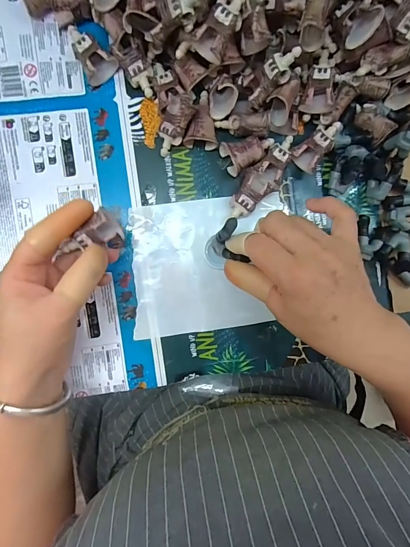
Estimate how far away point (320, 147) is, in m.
0.281
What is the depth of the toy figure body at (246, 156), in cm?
28.8
